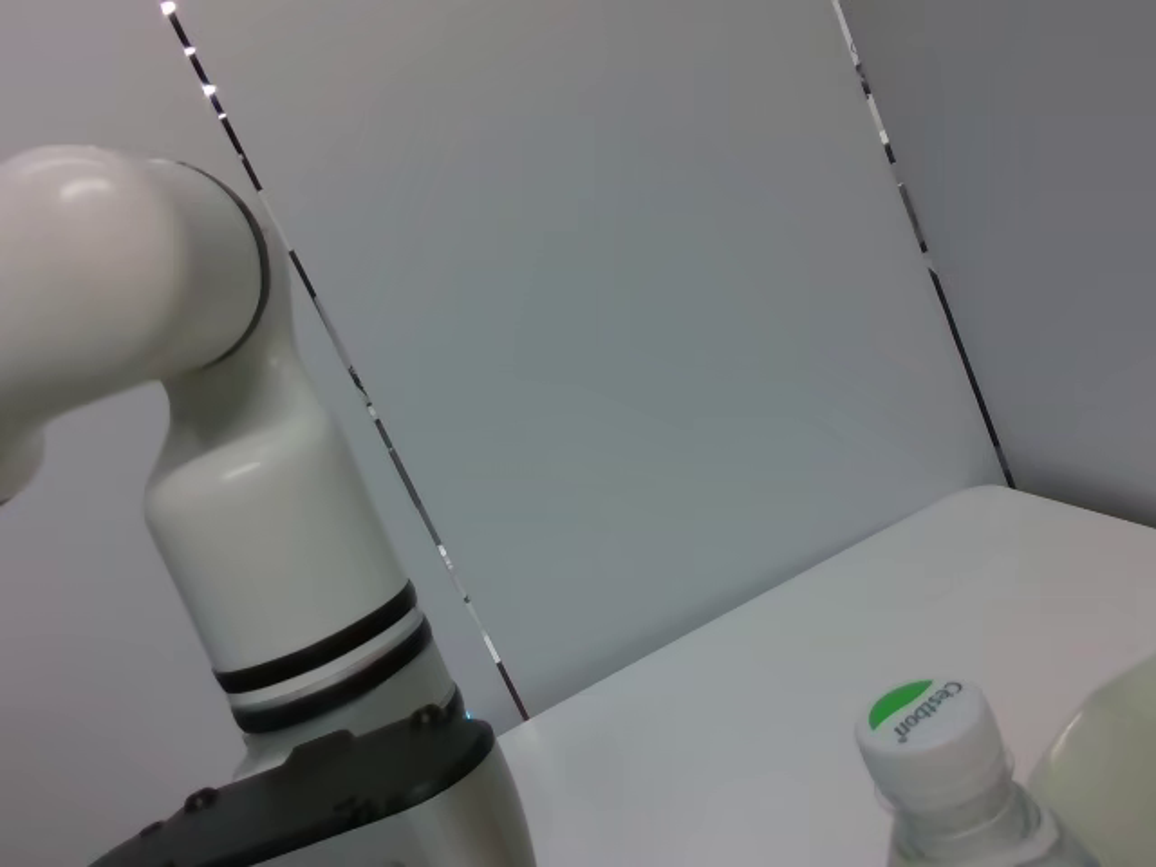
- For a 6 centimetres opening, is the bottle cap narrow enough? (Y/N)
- Y
